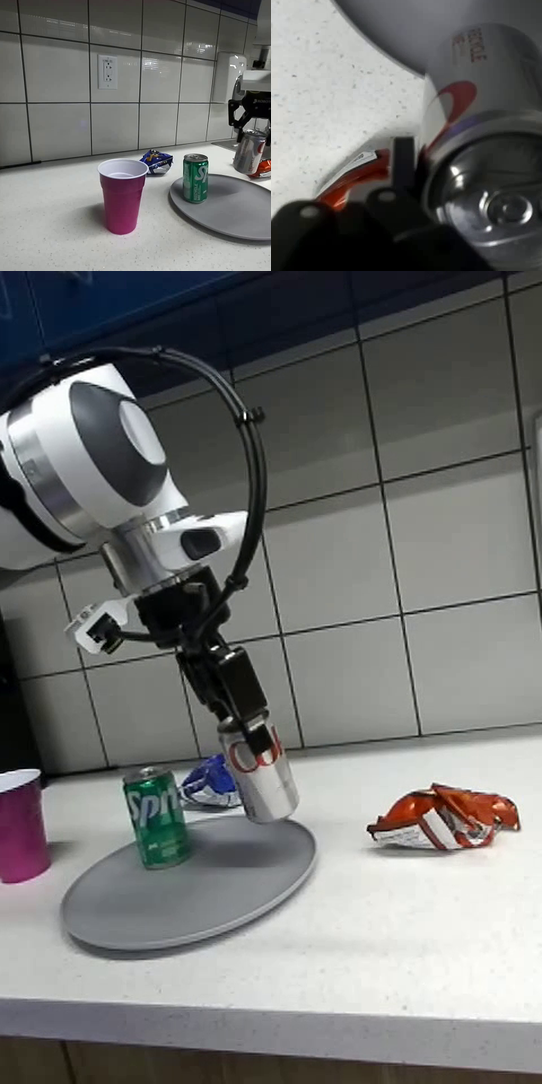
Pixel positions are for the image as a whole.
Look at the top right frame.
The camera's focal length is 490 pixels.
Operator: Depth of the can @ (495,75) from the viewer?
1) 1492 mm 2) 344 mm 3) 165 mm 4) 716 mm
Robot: 3
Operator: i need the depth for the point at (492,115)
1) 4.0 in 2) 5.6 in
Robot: 2
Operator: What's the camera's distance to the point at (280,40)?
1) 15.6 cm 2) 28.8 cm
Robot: 2
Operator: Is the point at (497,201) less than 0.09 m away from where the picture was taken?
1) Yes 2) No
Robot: 2
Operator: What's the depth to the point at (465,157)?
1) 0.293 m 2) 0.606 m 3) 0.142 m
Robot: 3
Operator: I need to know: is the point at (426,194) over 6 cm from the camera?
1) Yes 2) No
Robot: 1
